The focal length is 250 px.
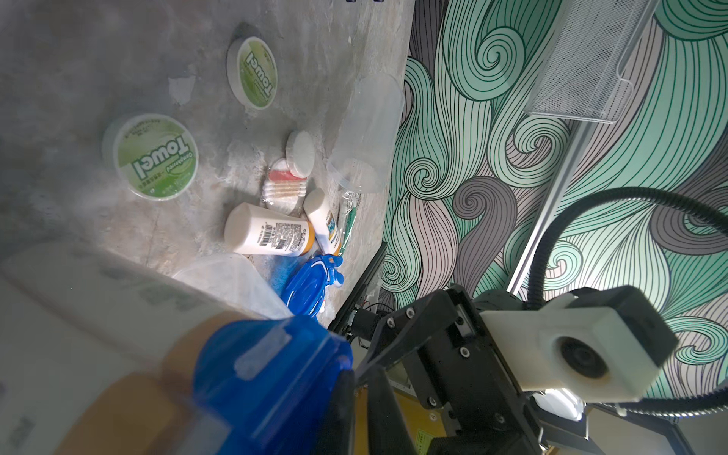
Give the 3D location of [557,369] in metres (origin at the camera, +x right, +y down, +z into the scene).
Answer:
(0.104, 0.067, 0.133)

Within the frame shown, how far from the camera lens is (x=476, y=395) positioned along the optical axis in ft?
0.56

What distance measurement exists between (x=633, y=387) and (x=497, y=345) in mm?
74

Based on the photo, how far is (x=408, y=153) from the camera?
73.5cm

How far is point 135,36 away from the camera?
127mm

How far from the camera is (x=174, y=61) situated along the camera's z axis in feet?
0.48

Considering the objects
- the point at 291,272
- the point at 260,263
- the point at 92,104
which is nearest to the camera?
the point at 92,104

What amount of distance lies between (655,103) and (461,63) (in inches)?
15.72

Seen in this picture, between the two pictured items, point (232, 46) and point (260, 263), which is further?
point (260, 263)

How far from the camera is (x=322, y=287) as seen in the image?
36.3 centimetres

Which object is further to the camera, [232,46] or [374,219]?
[374,219]

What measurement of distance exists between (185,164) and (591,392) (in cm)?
24.7

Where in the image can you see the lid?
[272,366]

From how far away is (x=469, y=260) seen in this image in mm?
804

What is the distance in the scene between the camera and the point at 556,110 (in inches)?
21.80

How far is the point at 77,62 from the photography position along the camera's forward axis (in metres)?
0.11

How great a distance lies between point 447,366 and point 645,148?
0.73m

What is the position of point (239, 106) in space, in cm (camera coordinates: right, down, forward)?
(-9.0, -8.9, 19.2)
